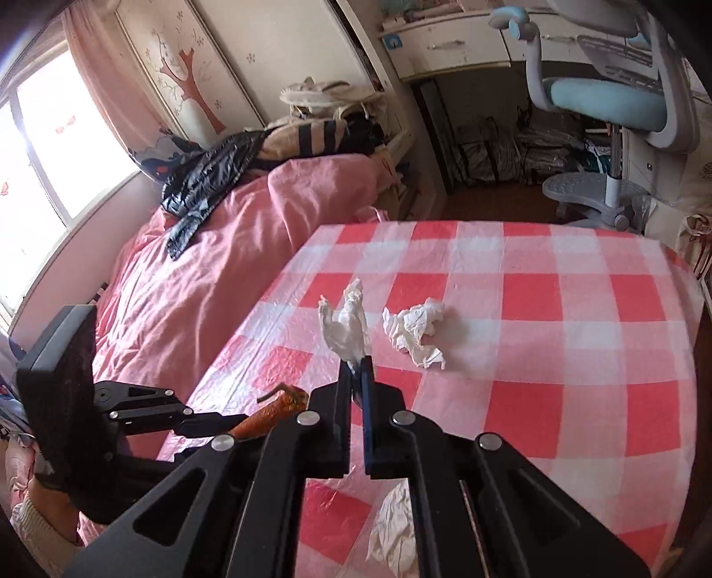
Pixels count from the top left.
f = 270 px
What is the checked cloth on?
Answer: The checked cloth is on the table.
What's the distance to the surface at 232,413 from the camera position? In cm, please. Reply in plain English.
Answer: About 25.2 centimetres from the camera.
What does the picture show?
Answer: A black gripper holds a piece of crumpled white tissue over a table with a checked cloth, in a bedroom with a pink-covered bed and a desk chair.
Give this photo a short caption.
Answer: A gripper picking up crumpled tissue in a bedroom.
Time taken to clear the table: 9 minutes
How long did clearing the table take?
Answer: Clearing the table took 9 minutes.
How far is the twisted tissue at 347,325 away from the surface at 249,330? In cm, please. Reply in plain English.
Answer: The distance is about 24.5 centimetres.
